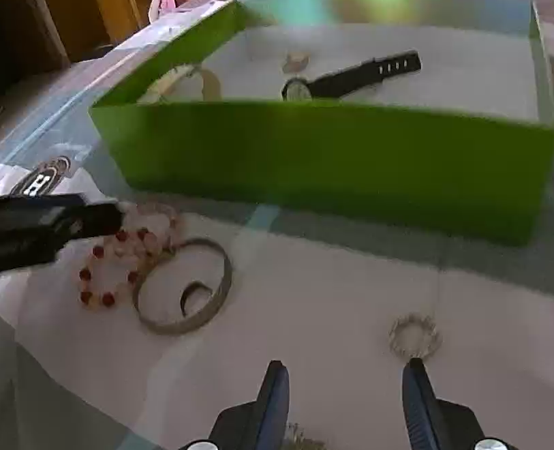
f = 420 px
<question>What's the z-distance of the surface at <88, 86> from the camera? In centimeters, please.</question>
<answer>The surface at <88, 86> sits about 52.7 cm away.</answer>
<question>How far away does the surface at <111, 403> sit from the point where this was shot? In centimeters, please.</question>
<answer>I'd estimate 18.4 cm.</answer>
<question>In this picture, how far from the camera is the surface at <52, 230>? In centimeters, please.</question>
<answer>Close to 16.4 cm.</answer>
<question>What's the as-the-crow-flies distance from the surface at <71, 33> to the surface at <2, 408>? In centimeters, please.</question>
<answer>423.0 cm</answer>
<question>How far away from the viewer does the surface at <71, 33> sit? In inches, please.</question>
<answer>135.0 in or so.</answer>
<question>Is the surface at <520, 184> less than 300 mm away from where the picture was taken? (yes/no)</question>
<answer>yes</answer>
